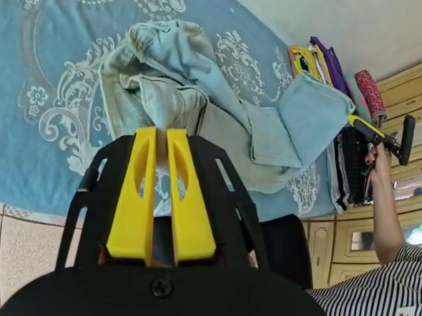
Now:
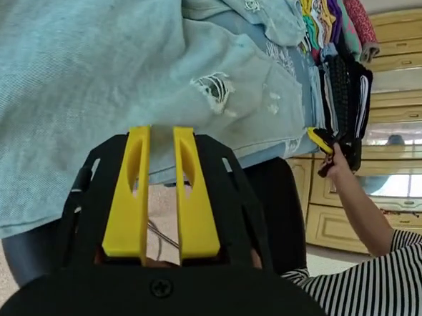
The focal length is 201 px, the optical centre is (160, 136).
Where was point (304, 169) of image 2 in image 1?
[327, 231]
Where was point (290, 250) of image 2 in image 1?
[299, 280]
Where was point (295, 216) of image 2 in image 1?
[303, 251]
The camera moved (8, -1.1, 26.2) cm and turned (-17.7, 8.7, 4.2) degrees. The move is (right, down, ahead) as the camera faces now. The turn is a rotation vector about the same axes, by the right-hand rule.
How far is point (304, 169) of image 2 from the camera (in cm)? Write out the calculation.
Match in image 1: (327, 231)
Lens distortion: too large to triangulate
Depth ≈ 152.0 cm
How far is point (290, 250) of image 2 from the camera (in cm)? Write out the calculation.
Match in image 1: (299, 280)
Lens distortion: too large to triangulate
Depth ≈ 40.1 cm
